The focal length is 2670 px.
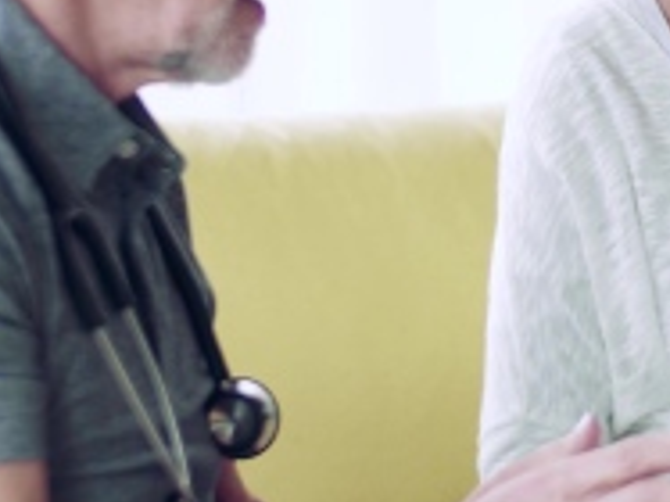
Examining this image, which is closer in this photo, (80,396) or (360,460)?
(80,396)

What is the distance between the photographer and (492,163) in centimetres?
256

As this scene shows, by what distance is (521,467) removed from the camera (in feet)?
4.96

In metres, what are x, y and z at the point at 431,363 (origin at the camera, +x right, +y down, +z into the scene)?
(0.09, 0.10, 2.45)

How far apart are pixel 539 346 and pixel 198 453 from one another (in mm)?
531

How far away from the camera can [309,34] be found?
292 centimetres

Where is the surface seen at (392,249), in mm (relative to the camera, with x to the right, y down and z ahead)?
(53, -2, 2474)

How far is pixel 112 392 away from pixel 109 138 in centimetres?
14

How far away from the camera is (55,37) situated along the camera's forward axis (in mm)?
1497

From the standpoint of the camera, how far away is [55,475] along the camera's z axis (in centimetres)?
149

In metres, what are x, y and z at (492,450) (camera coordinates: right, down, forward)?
(0.12, 0.15, 2.08)

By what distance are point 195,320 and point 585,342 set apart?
1.76ft

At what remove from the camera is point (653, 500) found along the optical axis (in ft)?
4.67

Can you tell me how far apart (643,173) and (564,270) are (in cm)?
10

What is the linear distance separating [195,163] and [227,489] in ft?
2.26

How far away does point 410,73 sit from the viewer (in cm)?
296

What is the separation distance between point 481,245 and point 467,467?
0.21 meters

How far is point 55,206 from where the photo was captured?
4.77ft

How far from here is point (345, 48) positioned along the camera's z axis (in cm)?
293
